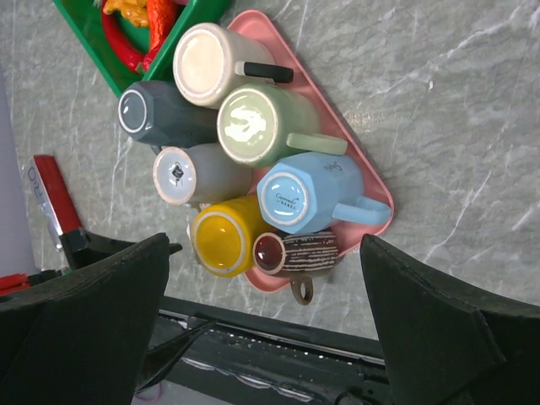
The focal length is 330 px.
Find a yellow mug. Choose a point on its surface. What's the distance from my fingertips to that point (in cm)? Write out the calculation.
Where the fingertips would meet: at (264, 242), depth: about 14.9 cm
Yellow mug: at (225, 229), depth: about 35.9 cm
Forward = object depth - fingertip depth = 35.9 - 14.9 = 21.0 cm
Right of the fingertips: about -4.9 cm
Down from the fingertips: about 1.3 cm
Distance = sqrt(forward^2 + right^2 + down^2) = sqrt(21.0^2 + (-4.9)^2 + 1.3^2) = 21.6 cm
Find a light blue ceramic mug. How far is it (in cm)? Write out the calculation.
Location: (312, 190)
Edges: (318, 152), (327, 227)
Size in the image = sqrt((327 - 318)^2 + (227 - 152)^2) = 76 px
Real size: about 7.0 cm
Distance = focal length * real size / size in the image = 330 * 7.0 / 76 = 30.4 cm
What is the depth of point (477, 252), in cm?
32.3
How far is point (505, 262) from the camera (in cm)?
31.2
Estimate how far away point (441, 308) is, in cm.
7.5
